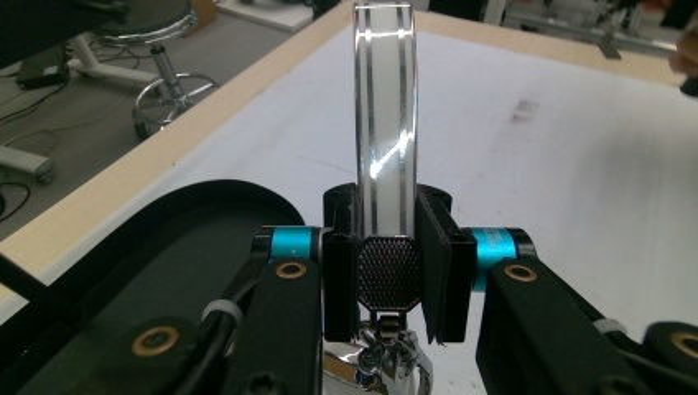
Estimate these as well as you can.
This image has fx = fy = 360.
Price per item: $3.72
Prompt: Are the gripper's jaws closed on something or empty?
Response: The jaws are closed on something.

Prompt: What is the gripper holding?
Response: a shiny silver and white strip-like object

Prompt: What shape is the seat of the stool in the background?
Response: The stool's seat looks round.

Prompt: Distance from camera to the spot at (165, 78): does it exceed 550 mm? Format: JSON
Response: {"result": true}

Prompt: How far away does the spot at (165, 216) sit from the point where this was shot (mm)? Format: JSON
Response: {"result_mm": 302}

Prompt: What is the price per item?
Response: The price per item is $3.72.

Prompt: Please report how much more distance separates the camera from the spot at (555, 269) than from the shiny metal strap at pixel (382, 107). I need it in mm. Format: JSON
Response: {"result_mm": 193}

